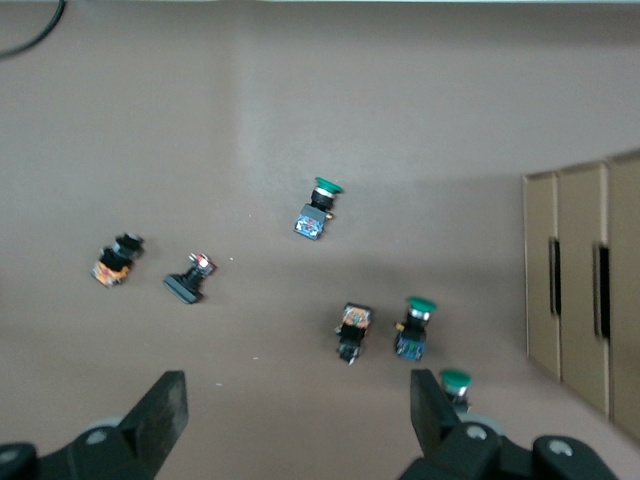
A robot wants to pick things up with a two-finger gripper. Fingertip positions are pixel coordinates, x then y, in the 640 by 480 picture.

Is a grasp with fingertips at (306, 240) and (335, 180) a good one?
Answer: Yes

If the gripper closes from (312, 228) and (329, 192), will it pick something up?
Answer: No

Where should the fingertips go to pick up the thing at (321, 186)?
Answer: [[300, 200], [338, 219]]

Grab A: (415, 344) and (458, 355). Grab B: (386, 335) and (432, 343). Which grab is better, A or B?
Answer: B

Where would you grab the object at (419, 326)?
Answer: [[389, 319], [431, 330]]

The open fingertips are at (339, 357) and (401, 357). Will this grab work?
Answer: No

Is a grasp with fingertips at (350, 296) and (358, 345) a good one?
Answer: No

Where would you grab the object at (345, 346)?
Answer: [[329, 324], [371, 336]]

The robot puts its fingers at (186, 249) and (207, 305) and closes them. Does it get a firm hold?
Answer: Yes

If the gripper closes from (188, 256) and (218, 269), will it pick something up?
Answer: Yes

